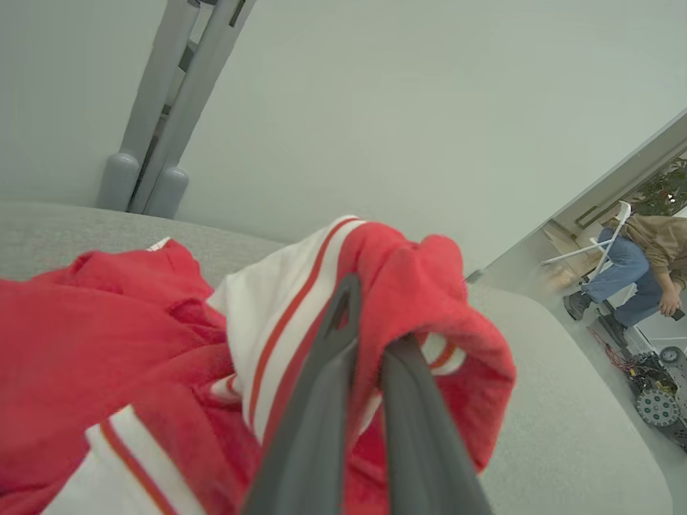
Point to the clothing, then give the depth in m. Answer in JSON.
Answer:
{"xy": [73, 344], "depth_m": 0.157}

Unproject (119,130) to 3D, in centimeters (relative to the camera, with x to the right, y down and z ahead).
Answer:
(-30.7, -17.5, 48.0)

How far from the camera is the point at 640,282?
240.5cm

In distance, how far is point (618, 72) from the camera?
2.121 feet

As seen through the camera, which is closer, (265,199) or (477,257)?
(265,199)

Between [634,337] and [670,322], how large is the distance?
33.2cm

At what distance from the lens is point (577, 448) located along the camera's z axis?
0.45 m

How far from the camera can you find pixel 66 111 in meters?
0.44

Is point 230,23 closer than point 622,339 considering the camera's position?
Yes

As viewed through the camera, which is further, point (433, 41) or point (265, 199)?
point (265, 199)

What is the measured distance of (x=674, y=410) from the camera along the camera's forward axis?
193.8cm

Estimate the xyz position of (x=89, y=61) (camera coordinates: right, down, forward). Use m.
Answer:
(-0.302, -0.233, 0.408)

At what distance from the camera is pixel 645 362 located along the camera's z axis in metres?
2.24

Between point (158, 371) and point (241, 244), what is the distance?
221 millimetres

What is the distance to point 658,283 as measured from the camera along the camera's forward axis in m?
2.25

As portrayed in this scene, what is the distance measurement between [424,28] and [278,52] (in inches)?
8.31

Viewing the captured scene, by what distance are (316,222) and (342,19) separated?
1.231 ft

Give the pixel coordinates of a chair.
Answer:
(625,212)

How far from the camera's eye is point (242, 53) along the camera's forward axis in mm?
454
